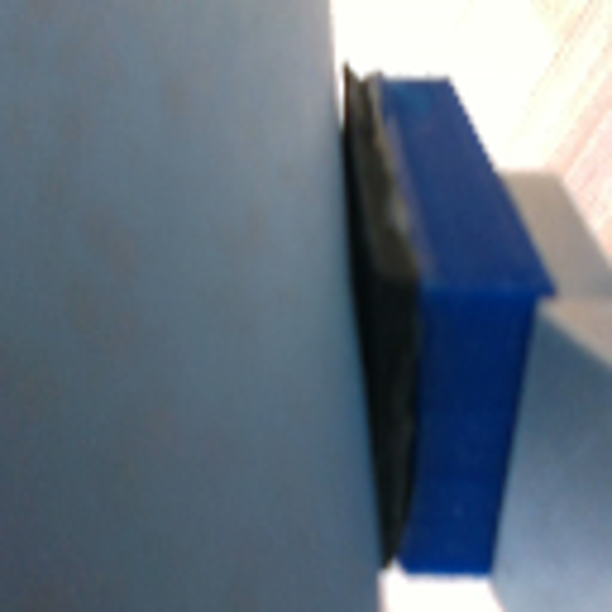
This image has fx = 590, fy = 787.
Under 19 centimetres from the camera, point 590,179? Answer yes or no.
no
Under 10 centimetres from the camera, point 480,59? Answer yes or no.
no
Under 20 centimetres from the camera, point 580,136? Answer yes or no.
no
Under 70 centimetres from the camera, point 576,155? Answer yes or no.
yes
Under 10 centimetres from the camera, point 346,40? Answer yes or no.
no
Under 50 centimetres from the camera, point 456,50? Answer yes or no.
yes
